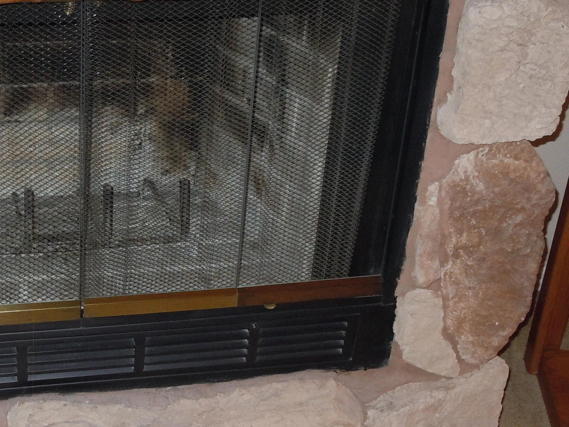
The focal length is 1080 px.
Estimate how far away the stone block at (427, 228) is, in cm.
166.4
